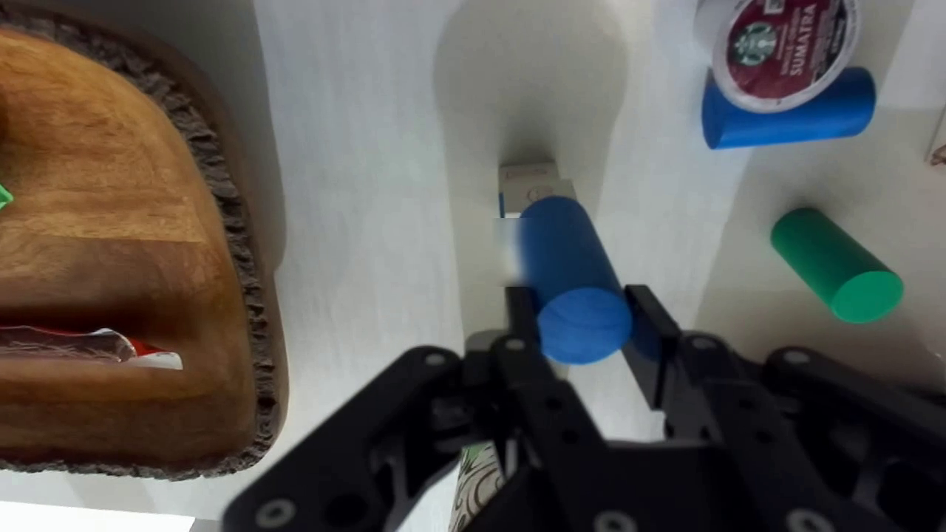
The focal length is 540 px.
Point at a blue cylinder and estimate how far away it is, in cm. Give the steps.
Position in the image: (573, 283)
Opposite edges: (532, 289), (612, 269)
Size in the image = √((612 - 532)² + (289 - 269)²) = 82 px
Real size ≈ 2.5 cm
Depth = focal length · real size / size in the image = 540 · 2.5 / 82 = 16.5 cm
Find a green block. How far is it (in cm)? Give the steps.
Position in the image: (842, 272)
Opposite edges: (778, 222), (888, 313)
Size in the image = √((888 - 778)² + (313 - 222)²) = 143 px
Real size ≈ 6.4 cm
Depth = focal length · real size / size in the image = 540 · 6.4 / 143 = 24.2 cm
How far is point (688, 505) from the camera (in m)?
0.08
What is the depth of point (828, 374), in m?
0.11
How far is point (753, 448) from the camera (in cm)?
8.6
